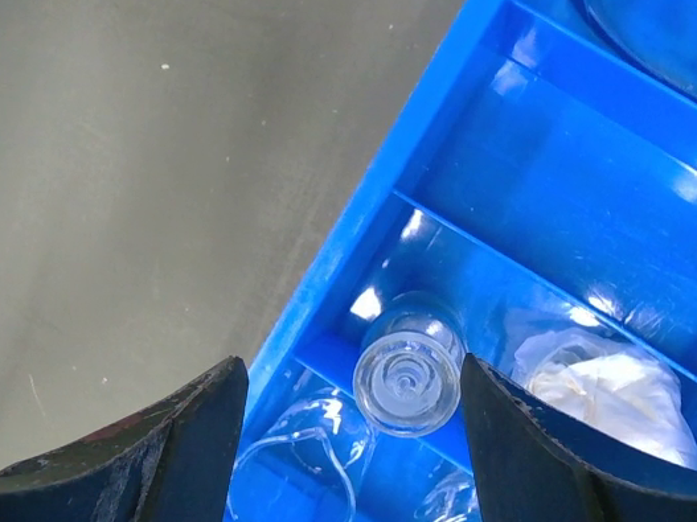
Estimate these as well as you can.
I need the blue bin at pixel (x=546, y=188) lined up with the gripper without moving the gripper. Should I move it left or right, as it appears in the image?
Left
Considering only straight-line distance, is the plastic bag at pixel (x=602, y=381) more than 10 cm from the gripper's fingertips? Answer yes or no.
Yes
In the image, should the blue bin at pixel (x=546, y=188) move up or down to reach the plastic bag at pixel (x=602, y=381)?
Down
